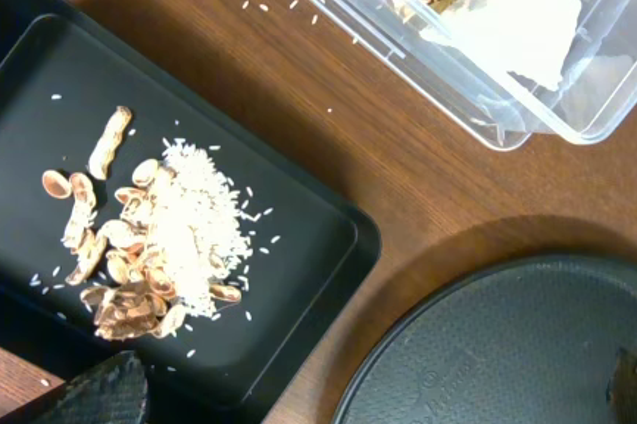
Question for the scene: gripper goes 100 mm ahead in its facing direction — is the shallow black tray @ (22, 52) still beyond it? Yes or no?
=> Yes
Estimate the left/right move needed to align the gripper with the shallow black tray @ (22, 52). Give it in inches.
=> Left: 9 in
